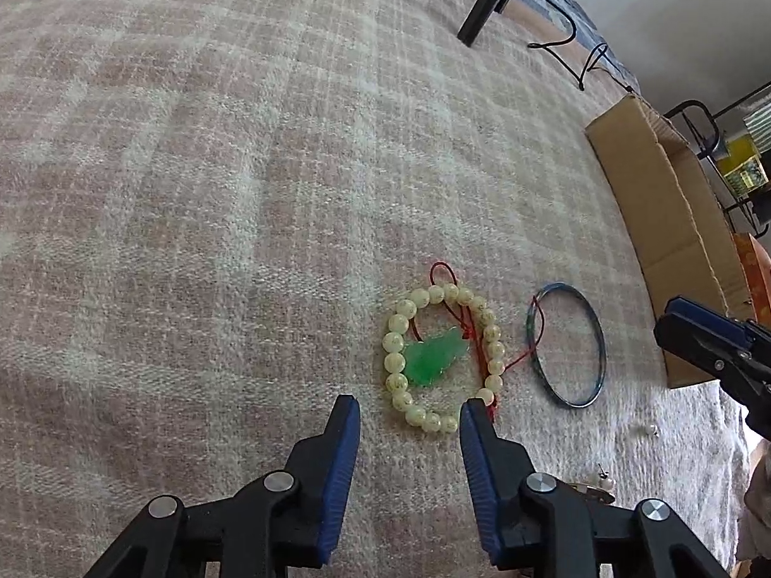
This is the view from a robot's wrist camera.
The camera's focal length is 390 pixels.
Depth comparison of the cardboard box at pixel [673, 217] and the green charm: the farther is the cardboard box.
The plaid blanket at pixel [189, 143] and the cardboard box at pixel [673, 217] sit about 12.4 in from each other.
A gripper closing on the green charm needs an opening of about 0.6 in.
